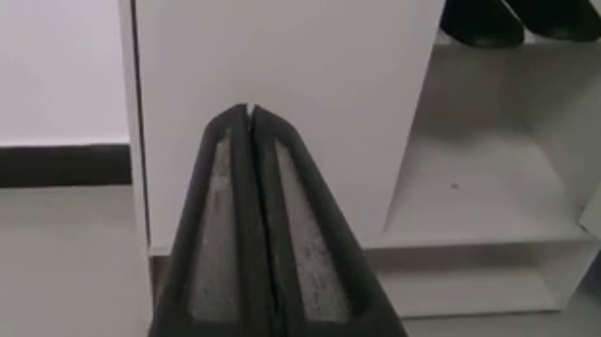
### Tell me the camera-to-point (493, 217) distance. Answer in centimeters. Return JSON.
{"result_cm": 65.3}

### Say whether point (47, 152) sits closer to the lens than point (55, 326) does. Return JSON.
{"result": false}

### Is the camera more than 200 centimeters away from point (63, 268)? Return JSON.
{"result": false}

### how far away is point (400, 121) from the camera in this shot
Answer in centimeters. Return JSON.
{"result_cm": 51.4}

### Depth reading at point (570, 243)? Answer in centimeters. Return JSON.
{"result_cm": 70.4}

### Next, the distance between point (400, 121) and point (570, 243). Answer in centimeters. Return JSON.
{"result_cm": 29.7}

